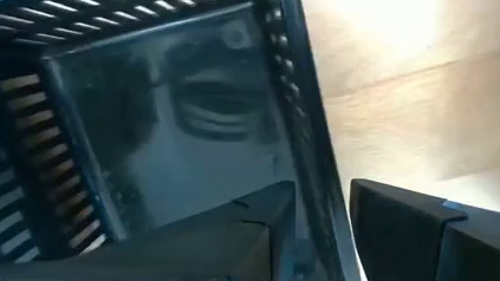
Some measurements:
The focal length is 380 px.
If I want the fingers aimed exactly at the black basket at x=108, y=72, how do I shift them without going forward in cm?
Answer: left 7.9, then up 2.7
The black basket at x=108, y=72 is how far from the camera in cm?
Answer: 15.0
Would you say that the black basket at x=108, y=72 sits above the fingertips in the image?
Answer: yes
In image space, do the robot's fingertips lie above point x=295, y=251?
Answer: yes
